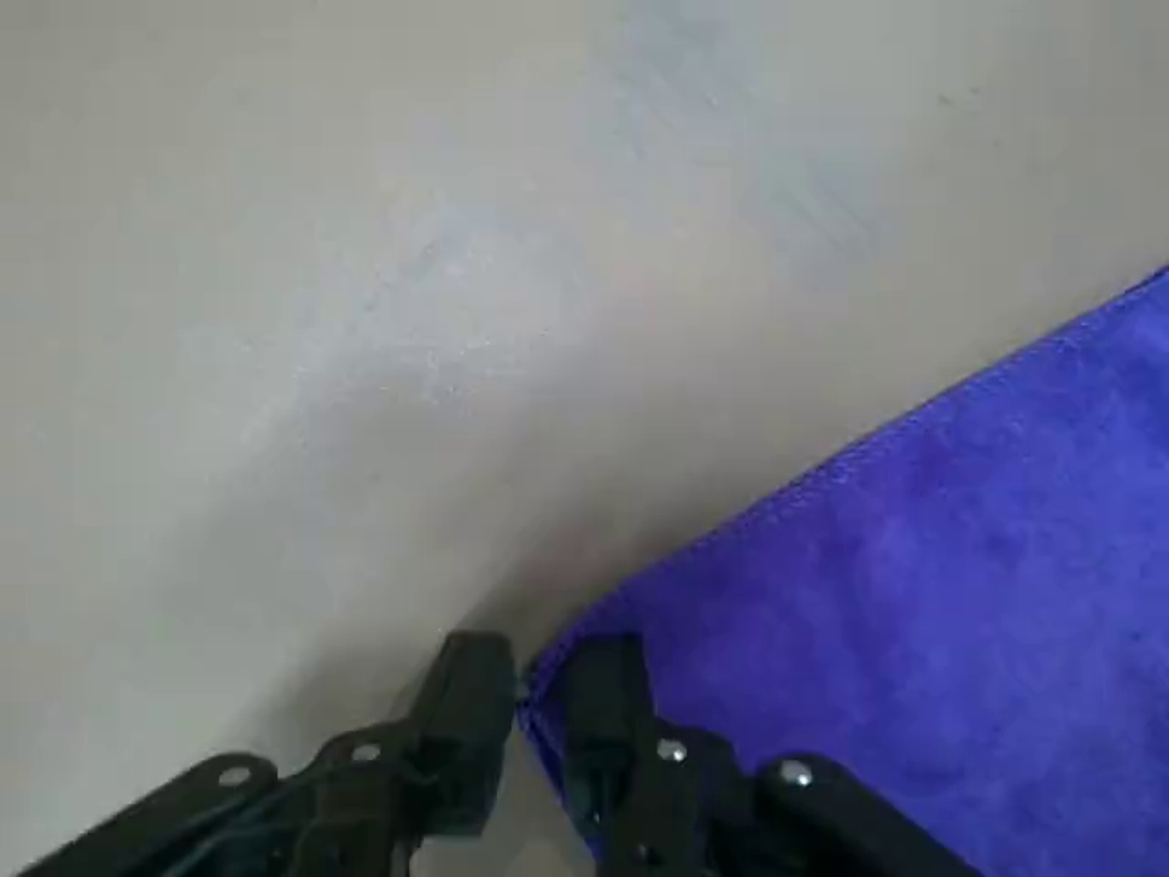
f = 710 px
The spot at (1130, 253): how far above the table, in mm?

0 millimeters

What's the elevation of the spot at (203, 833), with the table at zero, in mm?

83 millimeters

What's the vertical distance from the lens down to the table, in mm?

172 millimeters

